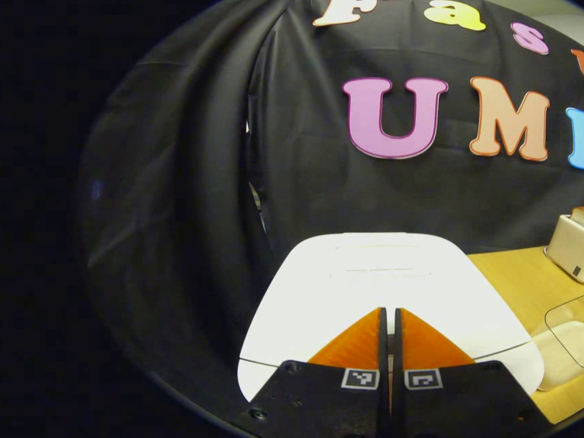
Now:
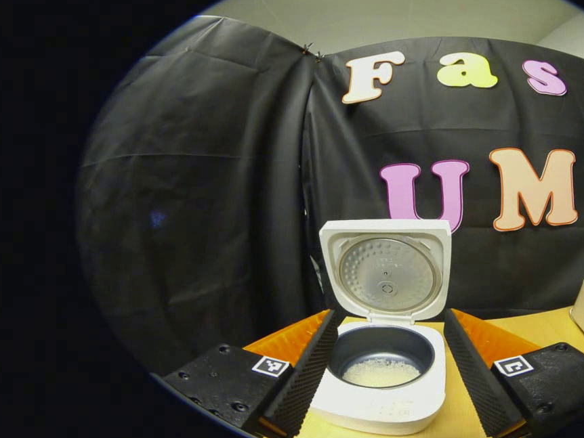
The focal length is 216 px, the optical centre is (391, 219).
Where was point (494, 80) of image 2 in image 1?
[482, 26]
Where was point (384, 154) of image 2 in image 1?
[351, 69]
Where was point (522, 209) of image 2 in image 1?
[498, 136]
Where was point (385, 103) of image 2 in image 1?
[362, 27]
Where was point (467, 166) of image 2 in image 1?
[446, 86]
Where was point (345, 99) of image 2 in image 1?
[316, 22]
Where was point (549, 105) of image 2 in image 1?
[531, 58]
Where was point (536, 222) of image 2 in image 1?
[510, 151]
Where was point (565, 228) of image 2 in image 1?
[535, 165]
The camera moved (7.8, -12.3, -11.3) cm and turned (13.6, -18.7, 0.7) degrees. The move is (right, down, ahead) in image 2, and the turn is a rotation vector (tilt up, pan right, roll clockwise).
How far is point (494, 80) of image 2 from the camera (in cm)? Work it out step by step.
Same point in image 1: (482, 26)
Lens distortion: too large to triangulate
Depth by eye: about 54.3 cm
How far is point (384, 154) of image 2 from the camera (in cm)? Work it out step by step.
Same point in image 1: (351, 69)
Lens distortion: too large to triangulate
Depth by eye: about 71.3 cm
